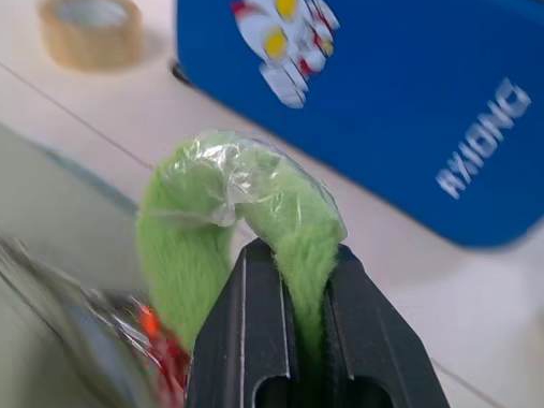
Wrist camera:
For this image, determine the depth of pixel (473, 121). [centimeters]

About 30.4 cm.

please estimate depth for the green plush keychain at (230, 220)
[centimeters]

About 9.5 cm.

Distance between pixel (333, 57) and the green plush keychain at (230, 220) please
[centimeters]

About 27.1 cm.

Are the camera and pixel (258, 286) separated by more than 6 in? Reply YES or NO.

NO.

